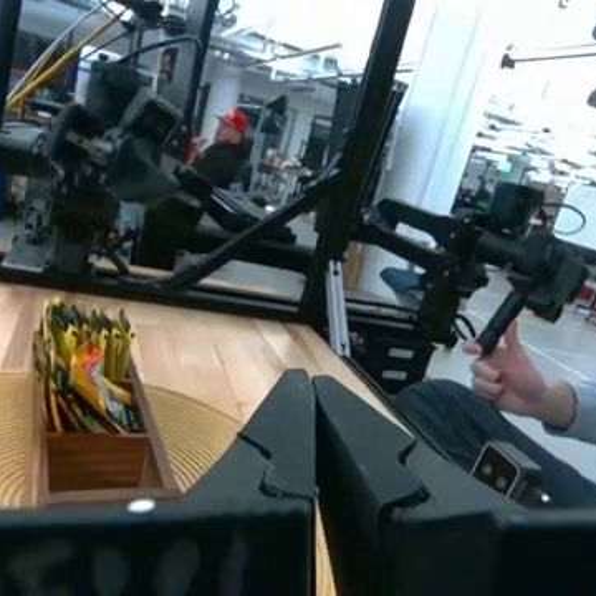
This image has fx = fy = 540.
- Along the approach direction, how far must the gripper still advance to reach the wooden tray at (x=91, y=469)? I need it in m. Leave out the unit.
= 0.175
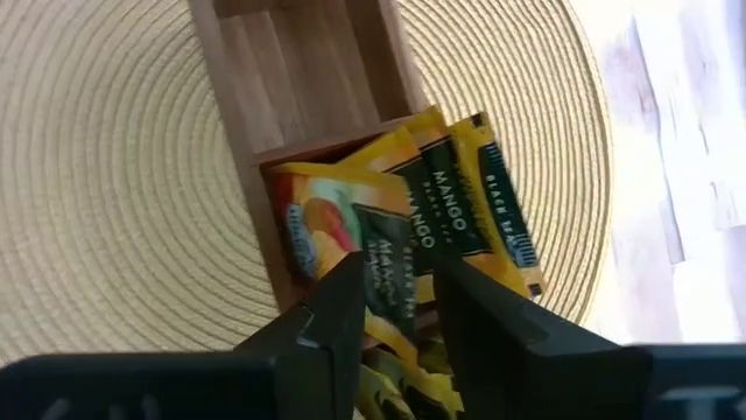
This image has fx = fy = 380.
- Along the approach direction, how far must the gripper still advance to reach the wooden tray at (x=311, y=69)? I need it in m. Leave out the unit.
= 0.100
